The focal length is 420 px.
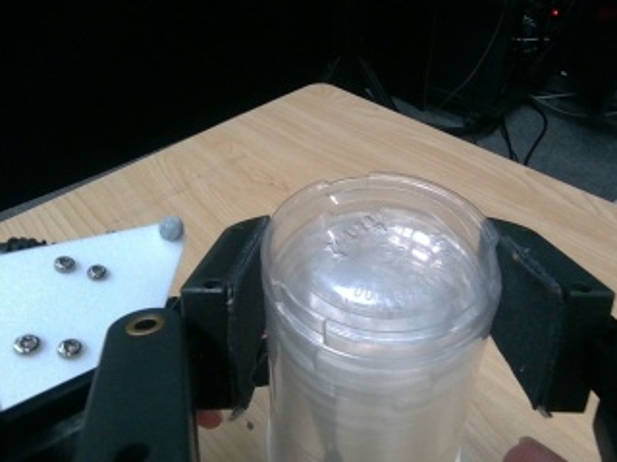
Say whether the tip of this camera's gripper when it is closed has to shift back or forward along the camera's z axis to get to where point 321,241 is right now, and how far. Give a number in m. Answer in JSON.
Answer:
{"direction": "back", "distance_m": 0.019}

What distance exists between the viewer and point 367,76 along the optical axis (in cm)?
149.1

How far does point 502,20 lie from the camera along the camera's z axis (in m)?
1.241

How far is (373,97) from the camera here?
152.1cm

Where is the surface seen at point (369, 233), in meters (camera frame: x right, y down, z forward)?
(0.014, 0.001, 0.094)

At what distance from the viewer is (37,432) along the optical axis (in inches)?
3.21

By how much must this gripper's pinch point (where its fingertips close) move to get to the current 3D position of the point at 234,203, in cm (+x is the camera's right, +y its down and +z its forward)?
(-8.6, -3.3, 29.6)

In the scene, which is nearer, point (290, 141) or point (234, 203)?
point (234, 203)

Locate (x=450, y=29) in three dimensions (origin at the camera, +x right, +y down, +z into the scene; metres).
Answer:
(0.463, -0.657, 1.334)

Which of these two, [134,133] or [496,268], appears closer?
[496,268]

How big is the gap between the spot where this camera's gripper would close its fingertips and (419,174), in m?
0.333

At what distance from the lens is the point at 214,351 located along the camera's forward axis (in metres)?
0.075

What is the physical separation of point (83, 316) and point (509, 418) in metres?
0.243

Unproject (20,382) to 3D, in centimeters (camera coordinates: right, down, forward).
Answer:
(-5.4, 2.8, 8.1)

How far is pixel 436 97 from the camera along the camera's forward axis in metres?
1.485

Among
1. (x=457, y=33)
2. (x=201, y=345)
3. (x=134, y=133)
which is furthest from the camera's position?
(x=457, y=33)

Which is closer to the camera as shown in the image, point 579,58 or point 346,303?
point 346,303

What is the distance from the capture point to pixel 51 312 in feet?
0.302

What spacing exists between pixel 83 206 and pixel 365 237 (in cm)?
39.8

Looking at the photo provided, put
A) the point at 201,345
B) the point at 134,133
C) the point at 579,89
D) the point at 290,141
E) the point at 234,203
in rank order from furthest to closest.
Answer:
the point at 579,89 → the point at 134,133 → the point at 290,141 → the point at 234,203 → the point at 201,345

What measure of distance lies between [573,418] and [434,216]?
224 mm

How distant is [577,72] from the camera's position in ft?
5.365

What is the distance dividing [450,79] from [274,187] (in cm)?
123.1

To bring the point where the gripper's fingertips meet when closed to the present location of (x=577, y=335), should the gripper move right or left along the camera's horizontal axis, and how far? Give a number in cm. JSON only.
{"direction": "right", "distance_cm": 3.1}

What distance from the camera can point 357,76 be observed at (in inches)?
60.07

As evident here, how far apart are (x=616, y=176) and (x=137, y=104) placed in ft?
4.930

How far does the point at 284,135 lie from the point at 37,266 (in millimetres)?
414
